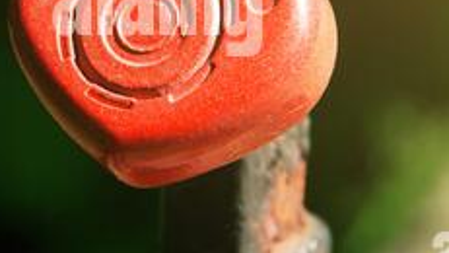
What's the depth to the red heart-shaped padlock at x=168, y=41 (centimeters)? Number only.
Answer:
33.6
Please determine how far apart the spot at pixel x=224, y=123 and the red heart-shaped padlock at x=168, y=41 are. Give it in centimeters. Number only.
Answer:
1.7
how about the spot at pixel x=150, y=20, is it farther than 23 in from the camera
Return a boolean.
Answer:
False
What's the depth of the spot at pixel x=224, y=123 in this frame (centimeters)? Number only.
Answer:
33.1
